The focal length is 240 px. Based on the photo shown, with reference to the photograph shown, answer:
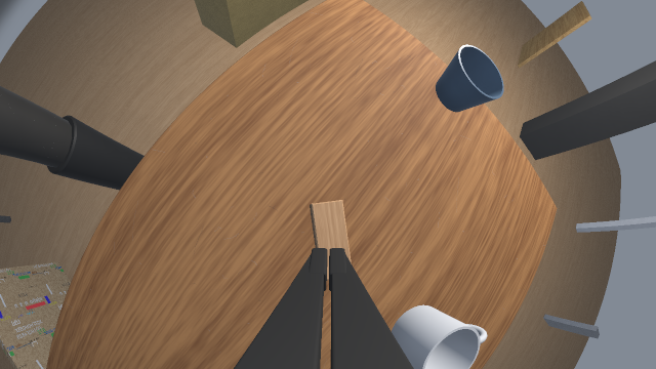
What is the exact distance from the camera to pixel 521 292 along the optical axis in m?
0.300

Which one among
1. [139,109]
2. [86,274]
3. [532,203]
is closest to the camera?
[86,274]

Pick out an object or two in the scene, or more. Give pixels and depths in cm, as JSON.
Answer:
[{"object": "mug", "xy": [429, 331], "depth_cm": 20.0}, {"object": "cup", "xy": [461, 87], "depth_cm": 25.7}, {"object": "block", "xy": [329, 227], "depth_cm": 24.0}]

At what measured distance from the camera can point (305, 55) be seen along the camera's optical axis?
11.29 inches

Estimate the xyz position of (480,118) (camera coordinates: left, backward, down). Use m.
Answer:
(-0.248, -0.327, -0.108)

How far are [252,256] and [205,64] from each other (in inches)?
49.59

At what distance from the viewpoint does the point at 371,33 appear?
0.313m

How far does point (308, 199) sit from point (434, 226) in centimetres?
16.3

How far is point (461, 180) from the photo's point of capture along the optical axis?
11.85 inches

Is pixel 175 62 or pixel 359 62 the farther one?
pixel 175 62

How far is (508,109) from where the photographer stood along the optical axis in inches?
56.65

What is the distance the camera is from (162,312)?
209 millimetres

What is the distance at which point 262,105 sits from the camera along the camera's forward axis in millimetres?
267

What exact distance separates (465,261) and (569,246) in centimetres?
249.1

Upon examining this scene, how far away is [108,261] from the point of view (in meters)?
0.203

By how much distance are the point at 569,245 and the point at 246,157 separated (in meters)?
2.778

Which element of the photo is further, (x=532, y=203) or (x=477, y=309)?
(x=532, y=203)

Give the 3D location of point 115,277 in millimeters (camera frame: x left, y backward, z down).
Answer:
(268, -202, 117)
